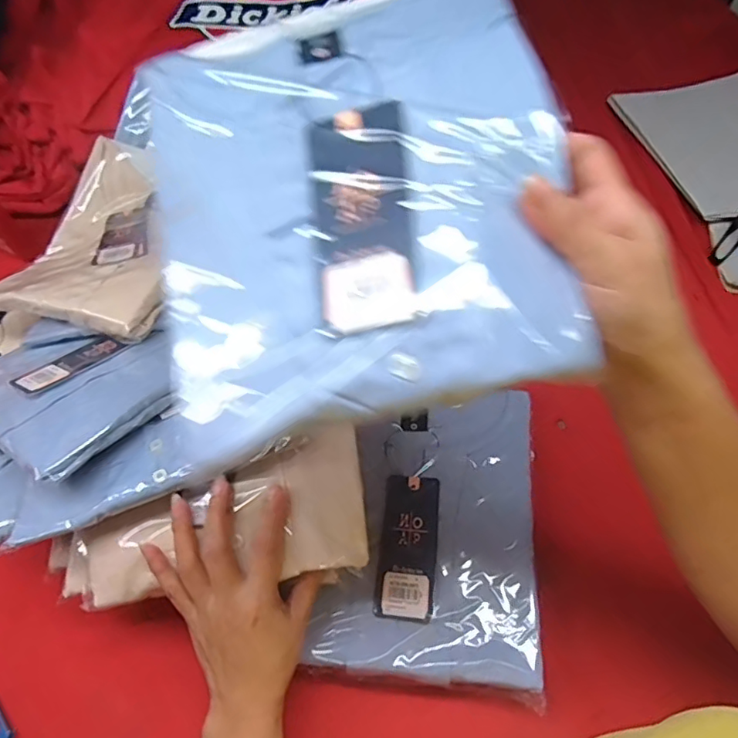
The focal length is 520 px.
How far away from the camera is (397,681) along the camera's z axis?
37.7 cm

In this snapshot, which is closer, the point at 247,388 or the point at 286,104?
the point at 247,388

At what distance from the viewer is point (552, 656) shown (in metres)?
0.380

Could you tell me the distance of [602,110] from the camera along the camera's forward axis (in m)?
0.751

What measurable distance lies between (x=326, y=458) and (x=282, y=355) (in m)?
0.170

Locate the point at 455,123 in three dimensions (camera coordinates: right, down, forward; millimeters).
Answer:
(41, -116, 255)

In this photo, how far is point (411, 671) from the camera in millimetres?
375

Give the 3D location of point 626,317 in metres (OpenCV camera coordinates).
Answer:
(0.118, -0.023, 0.245)

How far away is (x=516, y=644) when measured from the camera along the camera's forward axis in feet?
1.226

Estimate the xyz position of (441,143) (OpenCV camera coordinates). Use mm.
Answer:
(34, -106, 253)

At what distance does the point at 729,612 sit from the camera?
0.311 m

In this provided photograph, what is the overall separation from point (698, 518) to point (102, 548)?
1.299 feet

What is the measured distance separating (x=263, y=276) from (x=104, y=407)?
21.6cm

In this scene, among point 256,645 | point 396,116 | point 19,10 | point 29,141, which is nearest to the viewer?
point 396,116

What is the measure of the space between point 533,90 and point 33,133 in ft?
1.955

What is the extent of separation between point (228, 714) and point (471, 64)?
0.418 m

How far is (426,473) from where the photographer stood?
46.2 cm

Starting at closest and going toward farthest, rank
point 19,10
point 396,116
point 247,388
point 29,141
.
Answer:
point 247,388 → point 396,116 → point 29,141 → point 19,10

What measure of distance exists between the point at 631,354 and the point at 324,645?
0.296 meters

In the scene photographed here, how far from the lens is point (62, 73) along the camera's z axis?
0.614 meters

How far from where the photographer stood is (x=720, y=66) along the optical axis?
2.638 feet

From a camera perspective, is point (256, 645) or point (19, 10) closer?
point (256, 645)

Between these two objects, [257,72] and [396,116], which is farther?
[257,72]
